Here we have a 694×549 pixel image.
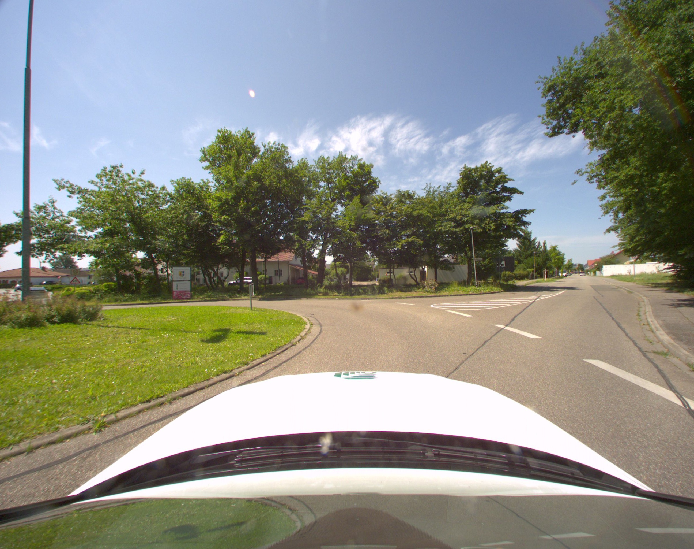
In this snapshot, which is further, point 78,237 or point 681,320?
point 78,237

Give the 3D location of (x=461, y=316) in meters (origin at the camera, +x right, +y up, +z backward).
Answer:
(3.81, -1.48, -9.03)

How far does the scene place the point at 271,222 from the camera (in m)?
29.6

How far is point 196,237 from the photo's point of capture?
23492mm

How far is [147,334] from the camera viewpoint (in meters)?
5.95

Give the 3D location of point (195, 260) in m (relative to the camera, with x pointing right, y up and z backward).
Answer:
(-15.42, 1.19, -25.53)

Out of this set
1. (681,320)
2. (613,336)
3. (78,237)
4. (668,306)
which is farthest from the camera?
(78,237)

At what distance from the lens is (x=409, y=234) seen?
23.3m

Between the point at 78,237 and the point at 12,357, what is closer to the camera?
the point at 12,357

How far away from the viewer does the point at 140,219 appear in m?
23.7

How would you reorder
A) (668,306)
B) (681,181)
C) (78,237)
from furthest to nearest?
(78,237) > (681,181) > (668,306)

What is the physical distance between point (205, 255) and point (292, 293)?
10.1 meters

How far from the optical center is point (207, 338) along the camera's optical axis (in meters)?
5.79

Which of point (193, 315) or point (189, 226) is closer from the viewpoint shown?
point (193, 315)

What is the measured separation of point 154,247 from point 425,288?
21.8 meters

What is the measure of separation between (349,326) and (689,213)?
58.2ft

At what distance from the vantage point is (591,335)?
6.09m

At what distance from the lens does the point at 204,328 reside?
672 cm

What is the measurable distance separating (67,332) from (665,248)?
29.3 m

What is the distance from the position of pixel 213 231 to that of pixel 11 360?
22.1 m

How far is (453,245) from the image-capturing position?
78.6ft

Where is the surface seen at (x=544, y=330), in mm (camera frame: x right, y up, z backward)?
(4919, -1456, -6630)

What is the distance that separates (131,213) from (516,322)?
1112 inches
